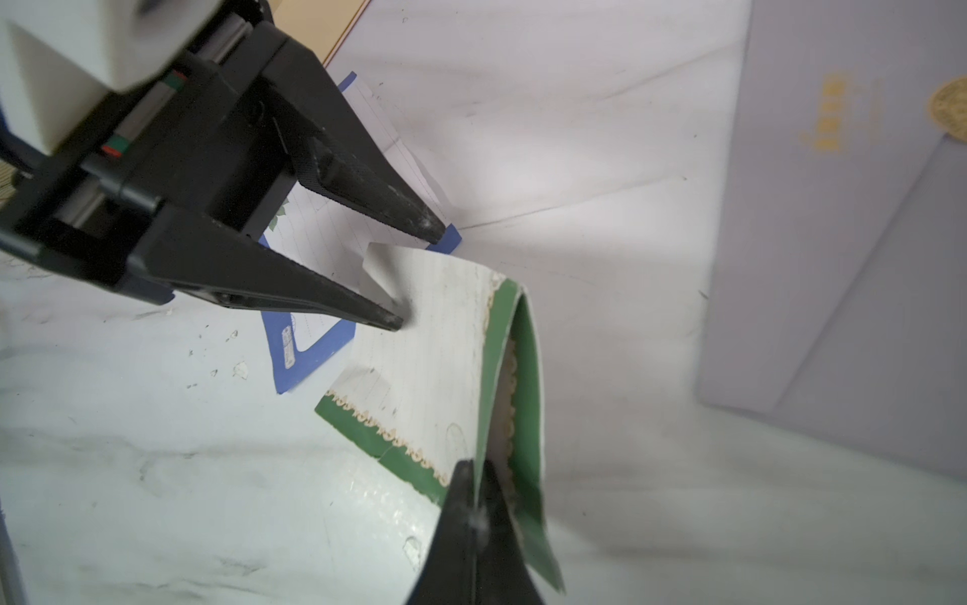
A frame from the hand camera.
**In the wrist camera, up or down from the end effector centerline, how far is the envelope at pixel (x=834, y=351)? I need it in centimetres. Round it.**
2 cm up.

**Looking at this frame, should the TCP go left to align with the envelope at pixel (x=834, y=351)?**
No.

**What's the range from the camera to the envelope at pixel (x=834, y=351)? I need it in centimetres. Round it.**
Approximately 11 cm.

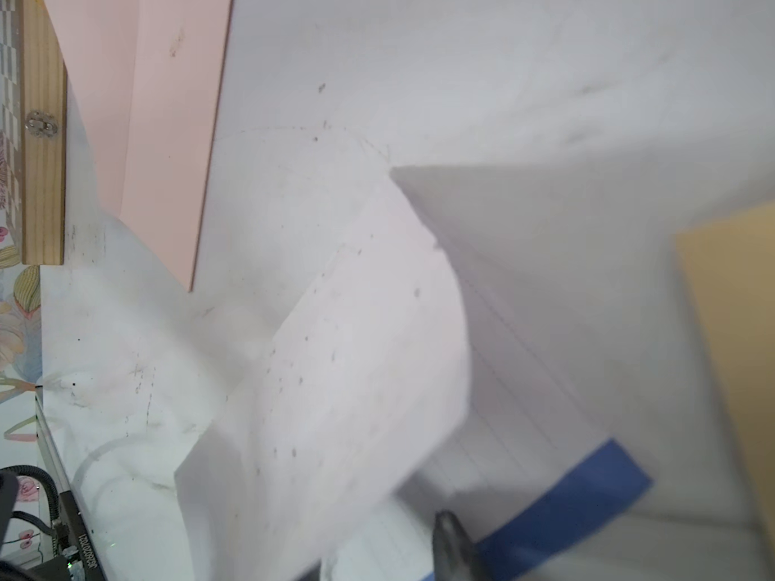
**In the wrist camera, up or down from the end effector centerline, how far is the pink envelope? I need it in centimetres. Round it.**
12 cm up.

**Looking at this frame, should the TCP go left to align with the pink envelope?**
Yes.

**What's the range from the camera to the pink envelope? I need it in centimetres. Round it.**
Approximately 21 cm.

